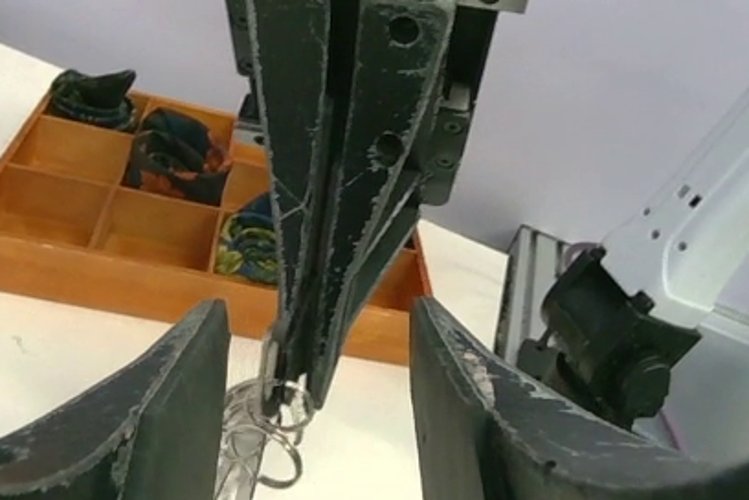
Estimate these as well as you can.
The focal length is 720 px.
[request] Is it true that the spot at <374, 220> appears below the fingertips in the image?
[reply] no
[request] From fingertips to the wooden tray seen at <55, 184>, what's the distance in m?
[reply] 0.448m
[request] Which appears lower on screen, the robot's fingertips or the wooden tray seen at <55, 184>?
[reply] the robot's fingertips
